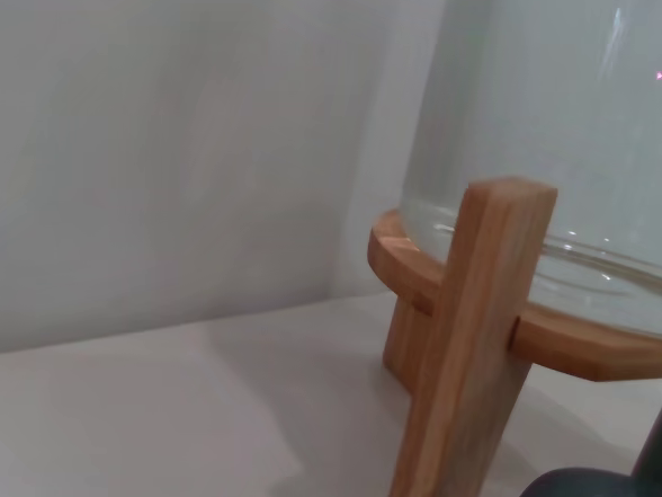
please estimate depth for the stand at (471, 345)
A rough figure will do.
19 cm
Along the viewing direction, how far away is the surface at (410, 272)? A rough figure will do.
24 cm
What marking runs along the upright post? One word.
Grain
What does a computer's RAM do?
Temporarily stores data in use
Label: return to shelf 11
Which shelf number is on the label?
The label says shelf 11.
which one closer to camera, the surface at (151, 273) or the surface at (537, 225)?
the surface at (537, 225)
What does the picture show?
A clear glass vessel sits in a wooden stand on a white surface, with a pale wall behind and part of a dark object at the bottom right.
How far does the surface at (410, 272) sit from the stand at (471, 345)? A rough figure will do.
5 cm
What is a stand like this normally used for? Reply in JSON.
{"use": "holding a container upright and raised off the surface"}
